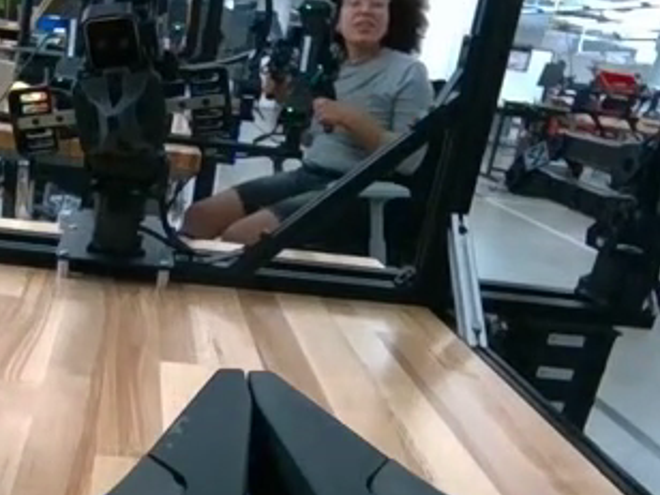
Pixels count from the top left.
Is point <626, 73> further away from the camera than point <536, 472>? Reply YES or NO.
YES.

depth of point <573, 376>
Around 0.927 m.

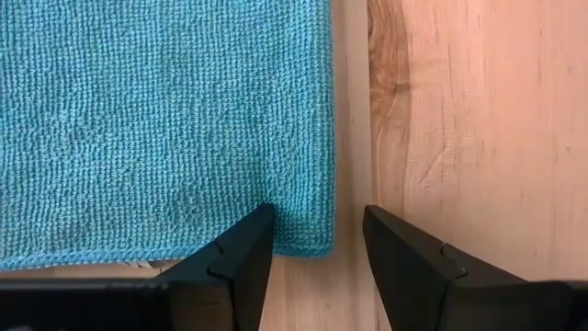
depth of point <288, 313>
Around 0.113 m.

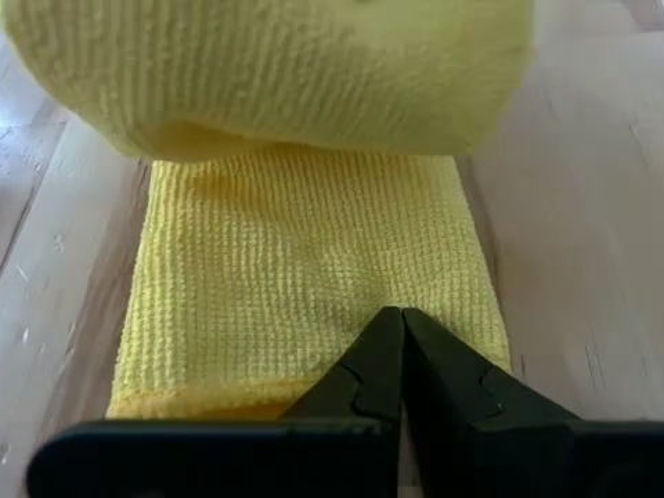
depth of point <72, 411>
Around 0.109 m.

